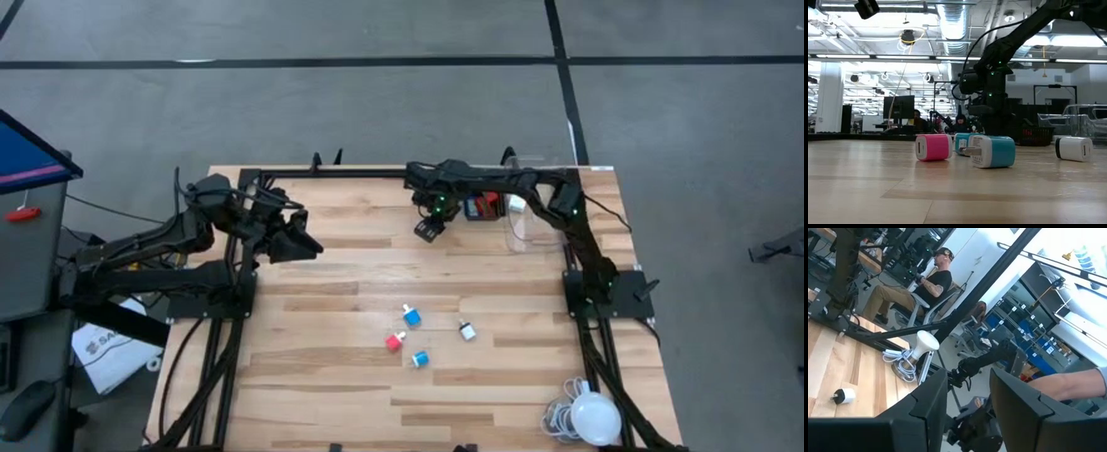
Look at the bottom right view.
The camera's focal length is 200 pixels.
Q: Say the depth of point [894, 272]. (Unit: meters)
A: Around 2.88 meters.
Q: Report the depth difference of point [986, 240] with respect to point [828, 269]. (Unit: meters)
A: Roughly 1.69 meters farther from the camera.
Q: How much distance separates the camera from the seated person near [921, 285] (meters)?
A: I'd estimate 2.37 meters.
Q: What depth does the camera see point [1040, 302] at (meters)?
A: Close to 5.30 meters.
